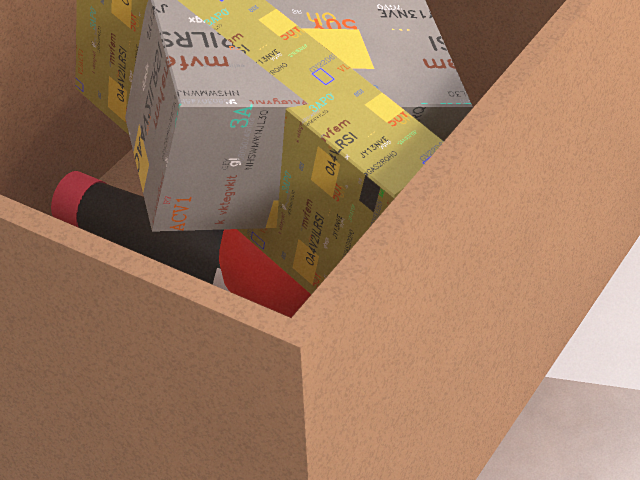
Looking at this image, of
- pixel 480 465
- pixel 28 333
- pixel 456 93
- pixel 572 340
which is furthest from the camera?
pixel 572 340

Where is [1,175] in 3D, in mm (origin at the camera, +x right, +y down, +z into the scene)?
(-169, -34, 792)

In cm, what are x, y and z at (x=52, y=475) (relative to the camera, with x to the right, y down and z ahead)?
(-11.2, 9.9, 62.6)

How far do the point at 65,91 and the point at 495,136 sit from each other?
1.074 feet

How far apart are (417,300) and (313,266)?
8.1cm

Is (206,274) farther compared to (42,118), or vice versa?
(42,118)

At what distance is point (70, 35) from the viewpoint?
0.80m

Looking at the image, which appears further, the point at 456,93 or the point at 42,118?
the point at 42,118

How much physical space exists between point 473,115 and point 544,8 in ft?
0.99

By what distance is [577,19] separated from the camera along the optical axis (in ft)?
1.97

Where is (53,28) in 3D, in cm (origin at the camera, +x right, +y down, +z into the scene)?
(-14.1, -11.2, 78.7)

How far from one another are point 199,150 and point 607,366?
28.1 cm

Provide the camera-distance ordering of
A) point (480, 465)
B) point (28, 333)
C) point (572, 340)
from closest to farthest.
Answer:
point (28, 333) → point (480, 465) → point (572, 340)

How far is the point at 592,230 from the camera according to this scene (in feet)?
2.42

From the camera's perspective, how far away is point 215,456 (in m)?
0.54

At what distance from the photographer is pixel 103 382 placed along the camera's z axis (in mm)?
555

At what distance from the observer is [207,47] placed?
586mm

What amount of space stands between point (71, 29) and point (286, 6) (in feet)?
0.73

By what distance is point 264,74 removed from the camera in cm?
58.3

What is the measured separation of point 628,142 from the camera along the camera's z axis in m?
0.74

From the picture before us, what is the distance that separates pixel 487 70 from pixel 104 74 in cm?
30.1

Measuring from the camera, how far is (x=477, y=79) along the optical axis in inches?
35.33
